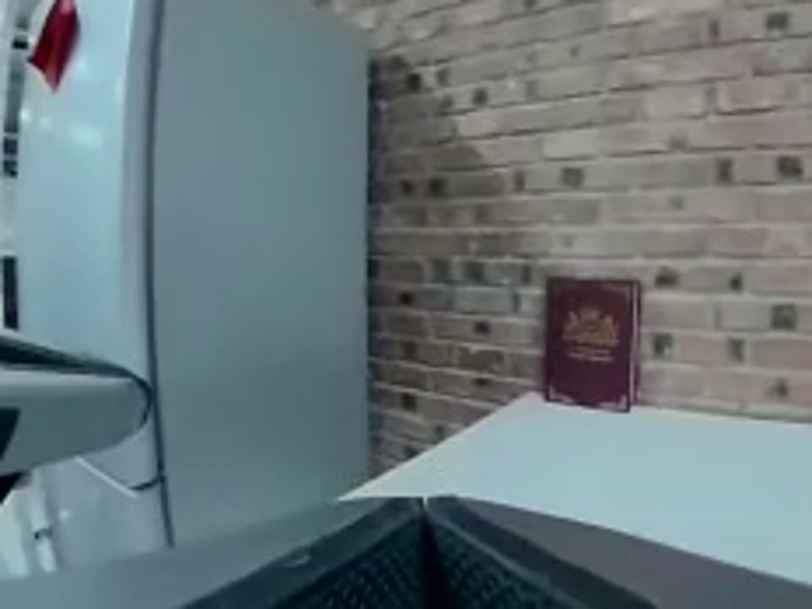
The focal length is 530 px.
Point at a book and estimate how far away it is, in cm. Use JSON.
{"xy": [589, 309], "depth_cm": 87.1}
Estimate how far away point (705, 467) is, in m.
0.62
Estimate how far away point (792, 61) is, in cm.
72.7
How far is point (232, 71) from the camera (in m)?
0.82
